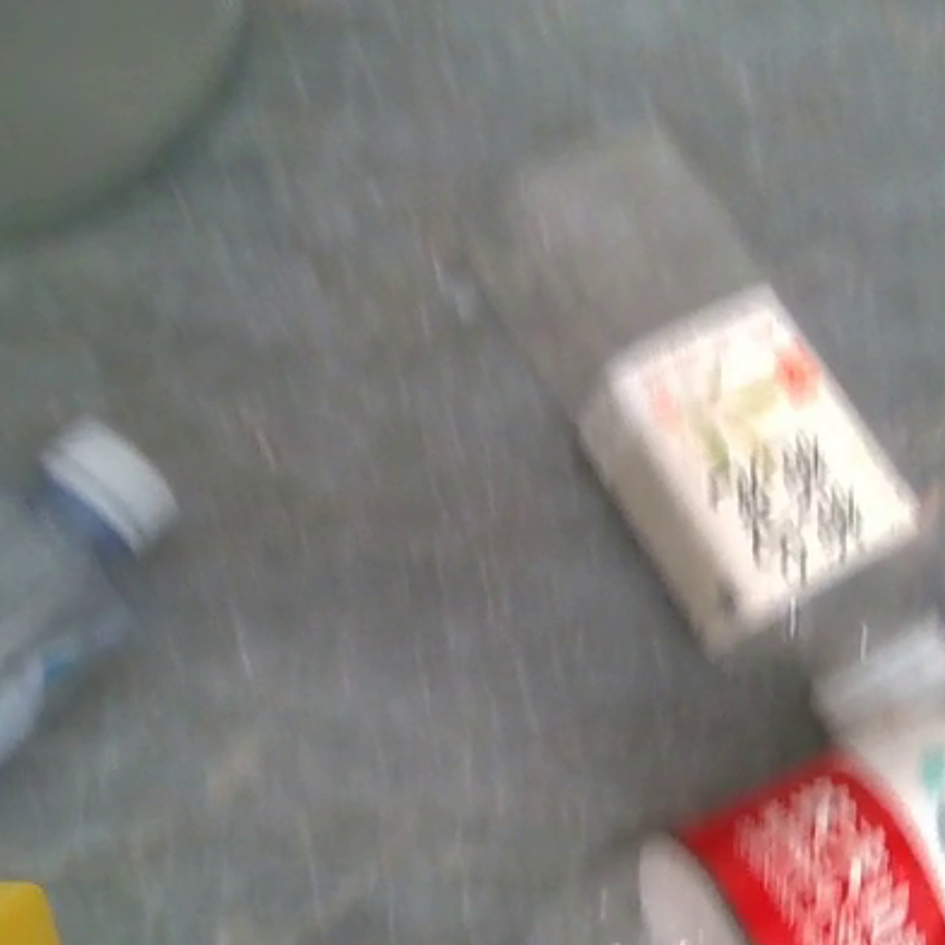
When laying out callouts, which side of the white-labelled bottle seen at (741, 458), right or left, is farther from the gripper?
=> right
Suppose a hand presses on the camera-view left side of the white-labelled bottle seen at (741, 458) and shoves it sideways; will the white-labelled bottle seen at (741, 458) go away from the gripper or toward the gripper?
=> away from the gripper
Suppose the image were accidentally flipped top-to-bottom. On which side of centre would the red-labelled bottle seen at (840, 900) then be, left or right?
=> right
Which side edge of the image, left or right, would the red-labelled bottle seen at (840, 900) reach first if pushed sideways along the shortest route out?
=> right
